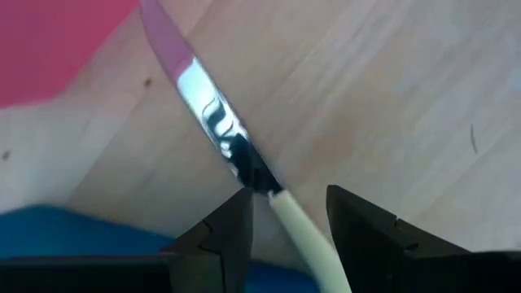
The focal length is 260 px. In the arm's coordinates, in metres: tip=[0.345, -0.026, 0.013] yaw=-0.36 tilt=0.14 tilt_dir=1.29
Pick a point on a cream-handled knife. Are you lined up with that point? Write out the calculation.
Cream-handled knife: pixel (297, 232)
Where the gripper would land: (284, 181)
Offset right in the picture ≈ 0.006 m
Offset up in the picture ≈ -0.024 m
Picture right, in the arm's axes = (cos(yaw), sin(yaw)) = (cos(-0.36), sin(-0.36)) = (0.936, -0.352)
Picture up, in the arm's axes = (-sin(yaw), cos(yaw)) = (0.352, 0.936)
Move = offset right × picture right + offset up × picture up = 0.006 × (0.936, -0.352) + (-0.024) × (0.352, 0.936) = (-0.003, -0.025) m
Target = tip + move = (0.345, -0.026) + (-0.003, -0.025) = (0.342, -0.051) m
Distance to move = √((-0.003)² + (-0.025)²) = 0.025 m
Lined up (within 0.02 m)? 0.025 ≥ 0.02, so no
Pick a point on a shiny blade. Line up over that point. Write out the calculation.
Shiny blade: pixel (203, 106)
Where the gripper would land: (284, 181)
Offset right in the picture ≈ -0.037 m
Offset up in the picture ≈ 0.035 m
Picture right, in the arm's axes = (cos(yaw), sin(yaw)) = (cos(-0.36), sin(-0.36)) = (0.936, -0.352)
Picture up, in the arm's axes = (-sin(yaw), cos(yaw)) = (0.352, 0.936)
Move = offset right × picture right + offset up × picture up = -0.037 × (0.936, -0.352) + 0.035 × (0.352, 0.936) = (-0.022, 0.046) m
Target = tip + move = (0.345, -0.026) + (-0.022, 0.046) = (0.323, 0.020) m
Distance to move = √((-0.022)² + 0.046²) = 0.051 m
Lined up before moving (within 0.02 m)? 0.051 ≥ 0.02, so no
